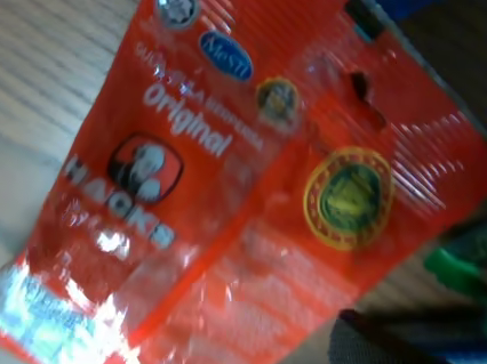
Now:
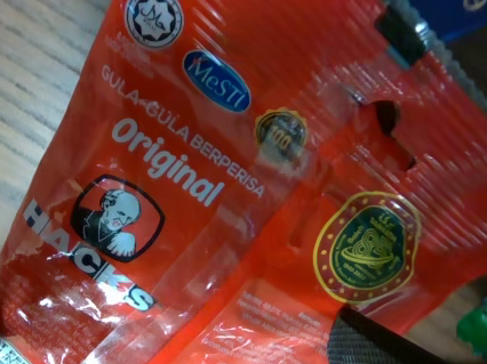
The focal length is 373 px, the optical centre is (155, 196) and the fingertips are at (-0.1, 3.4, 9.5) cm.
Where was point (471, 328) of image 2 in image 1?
[436, 262]
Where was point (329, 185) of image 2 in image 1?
[316, 141]
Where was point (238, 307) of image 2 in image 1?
[242, 243]
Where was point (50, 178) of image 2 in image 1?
[90, 137]
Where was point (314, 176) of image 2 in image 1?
[304, 133]
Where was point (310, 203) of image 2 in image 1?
[300, 156]
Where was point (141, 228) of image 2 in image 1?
[164, 175]
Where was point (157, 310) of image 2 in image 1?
[177, 245]
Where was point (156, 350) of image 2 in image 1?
[175, 280]
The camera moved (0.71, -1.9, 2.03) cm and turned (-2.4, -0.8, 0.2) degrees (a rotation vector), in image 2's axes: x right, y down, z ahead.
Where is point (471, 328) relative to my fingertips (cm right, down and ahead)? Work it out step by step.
In image 1: (436, 262)
Lens distortion: small
Corrected for the turn = (436, 262) rotated by (2.4, 0.8, -0.2) degrees = (443, 246)
Parallax in y = 246 - 328 = -82 px
Pixels from centre = 246 - 196 = 50 px
Depth = (focal length * move down - pixels from centre * move ahead) / parallax = (373 * (-1.9) - 50 * 2.03) / (-82) = (-708.7 - 101.5) / (-82) = -810.2 / (-82) = 9.9 cm
Right of the camera = (x - centre x) * depth / focal length = (471 - 155) * 9.9 / 373 = 8.4 cm
Down from the camera = (y - centre y) * depth / focal length = (328 - 196) * 9.9 / 373 = 3.5 cm
Offset = (right, down, depth) - fingertips = (8.4, 3.5, 9.9) - (-0.1, 3.4, 9.5) = (8.5, 0.1, 0.4) cm
If I closed now, would that point be between the fingertips? no
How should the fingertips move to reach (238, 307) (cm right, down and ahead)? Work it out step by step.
In image 1: (242, 243)
Lens distortion: small
Corrected for the turn = (242, 243) rotated by (2.4, 0.8, -0.2) degrees = (247, 227)
Parallax in y = 227 - 307 = -80 px
Pixels from centre = 227 - 196 = 31 px
Depth = (focal length * move down - pixels from centre * move ahead) / parallax = (373 * (-1.9) - 31 * 2.03) / (-80) = (-708.7 - 62.93) / (-80) = -771.63 / (-80) = 9.6 cm
Right of the camera = (x - centre x) * depth / focal length = (238 - 155) * 9.6 / 373 = 2.1 cm
Down from the camera = (y - centre y) * depth / focal length = (307 - 196) * 9.6 / 373 = 2.9 cm
Offset = (right, down, depth) - fingertips = (2.1, 2.9, 9.6) - (-0.1, 3.4, 9.5) = (2.2, -0.5, 0.1) cm
If I closed now, would that point be between the fingertips? maybe
